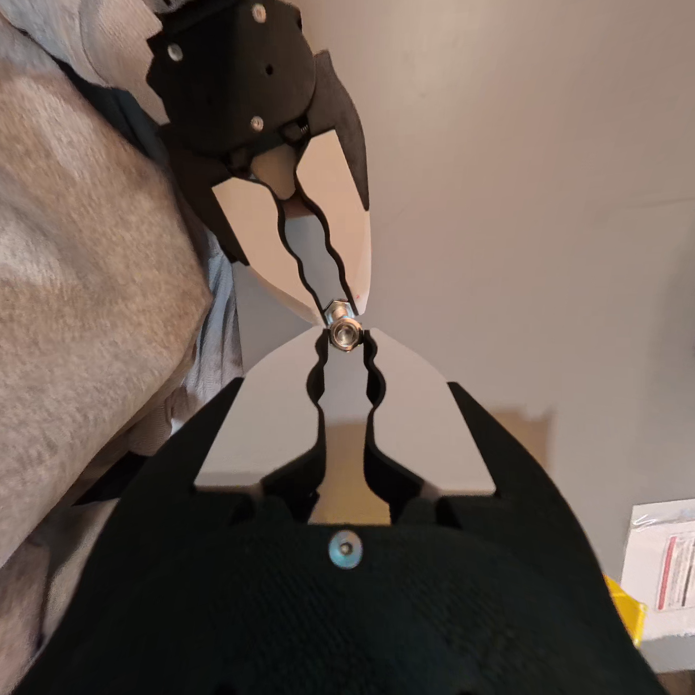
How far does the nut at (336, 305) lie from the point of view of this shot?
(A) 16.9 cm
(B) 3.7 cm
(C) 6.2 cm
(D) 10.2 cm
(A)
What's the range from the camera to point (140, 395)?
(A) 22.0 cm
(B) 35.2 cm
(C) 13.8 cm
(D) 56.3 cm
(A)
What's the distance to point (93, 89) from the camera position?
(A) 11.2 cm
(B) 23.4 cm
(B)
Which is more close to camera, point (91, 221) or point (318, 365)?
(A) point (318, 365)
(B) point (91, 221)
(A)
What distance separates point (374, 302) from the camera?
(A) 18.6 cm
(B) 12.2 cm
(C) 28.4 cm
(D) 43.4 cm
(C)
